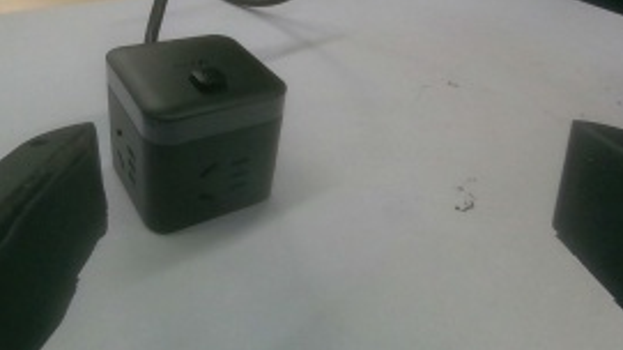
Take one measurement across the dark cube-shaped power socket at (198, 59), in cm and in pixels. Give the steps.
True size ≈ 6.4 cm
Endpoints: (130, 45), (276, 77)
Size in pixels = √((276 − 130)² + (77 − 45)²) = 149 px
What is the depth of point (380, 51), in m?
0.380
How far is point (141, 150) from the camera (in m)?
0.184
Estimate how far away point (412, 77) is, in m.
0.352
